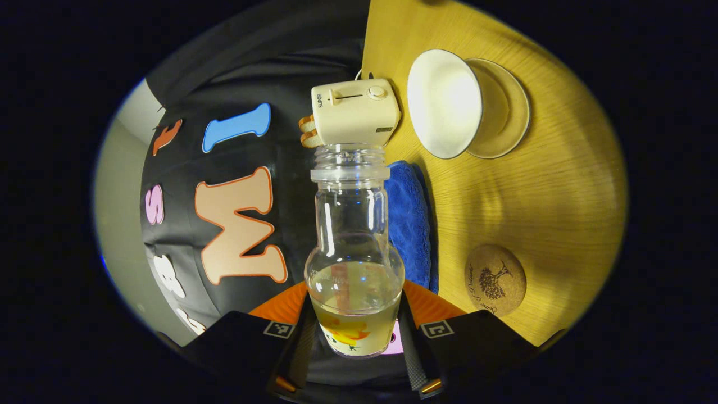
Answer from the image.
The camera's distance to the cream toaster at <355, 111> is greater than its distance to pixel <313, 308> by 159 mm.
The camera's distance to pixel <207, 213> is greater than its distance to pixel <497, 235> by 273 mm.
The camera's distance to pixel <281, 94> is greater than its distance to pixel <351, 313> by 330 mm.
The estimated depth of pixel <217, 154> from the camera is 424 mm.
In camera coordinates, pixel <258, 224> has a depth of 427 mm.
